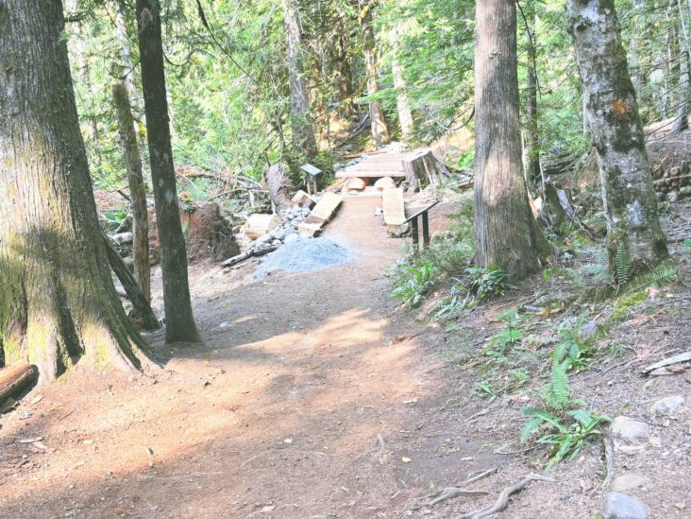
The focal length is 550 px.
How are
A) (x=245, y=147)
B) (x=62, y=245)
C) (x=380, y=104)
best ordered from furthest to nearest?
(x=380, y=104) → (x=245, y=147) → (x=62, y=245)

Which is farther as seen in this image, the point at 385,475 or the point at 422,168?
the point at 422,168

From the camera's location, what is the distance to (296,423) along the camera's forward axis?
5347 mm

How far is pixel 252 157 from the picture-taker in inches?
783

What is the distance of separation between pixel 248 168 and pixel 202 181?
1781 millimetres

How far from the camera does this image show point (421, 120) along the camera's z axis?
780 inches

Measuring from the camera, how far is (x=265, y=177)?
19241 millimetres

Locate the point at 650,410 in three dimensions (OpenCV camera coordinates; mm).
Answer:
(1829, 906, 3552)

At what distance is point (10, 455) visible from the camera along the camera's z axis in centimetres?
439

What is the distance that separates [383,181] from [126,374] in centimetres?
1439

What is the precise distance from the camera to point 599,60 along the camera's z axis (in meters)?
5.05

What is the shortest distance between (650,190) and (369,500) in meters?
3.58

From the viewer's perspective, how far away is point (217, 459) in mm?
4636

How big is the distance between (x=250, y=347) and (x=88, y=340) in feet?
9.31

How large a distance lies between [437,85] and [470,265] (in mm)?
4247

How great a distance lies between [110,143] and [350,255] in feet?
23.0

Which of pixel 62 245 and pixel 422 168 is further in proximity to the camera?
pixel 422 168

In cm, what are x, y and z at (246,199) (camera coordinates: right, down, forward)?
(-358, -215, 1970)

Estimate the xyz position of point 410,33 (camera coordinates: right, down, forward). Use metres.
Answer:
(1.95, -6.91, 16.96)

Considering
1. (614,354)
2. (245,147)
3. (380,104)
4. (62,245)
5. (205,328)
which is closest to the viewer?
(614,354)

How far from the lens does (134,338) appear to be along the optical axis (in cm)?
628

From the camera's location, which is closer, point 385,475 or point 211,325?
point 385,475

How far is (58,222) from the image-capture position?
5.61 metres
